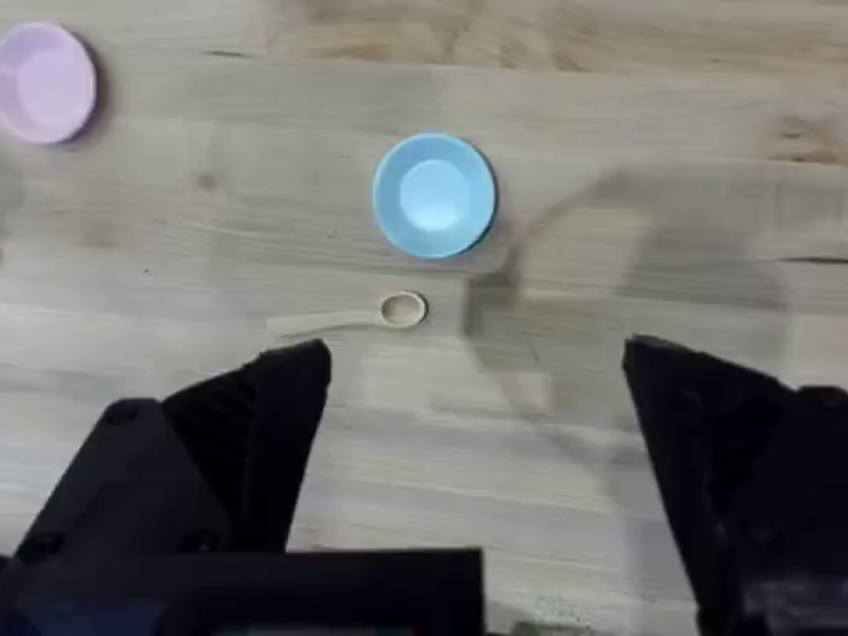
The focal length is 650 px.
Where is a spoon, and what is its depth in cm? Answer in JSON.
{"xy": [350, 318], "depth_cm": 43.7}
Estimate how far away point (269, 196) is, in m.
0.43
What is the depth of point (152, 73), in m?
0.43
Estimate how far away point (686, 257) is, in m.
0.41
